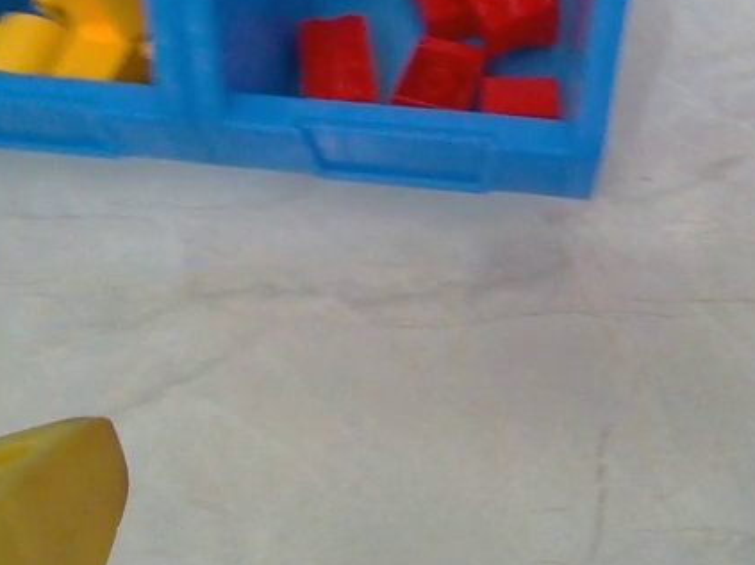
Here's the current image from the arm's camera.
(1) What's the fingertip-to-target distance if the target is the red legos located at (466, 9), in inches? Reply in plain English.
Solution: Straight-line range from the fingertips to the red legos located at (466, 9): 10.3 inches.
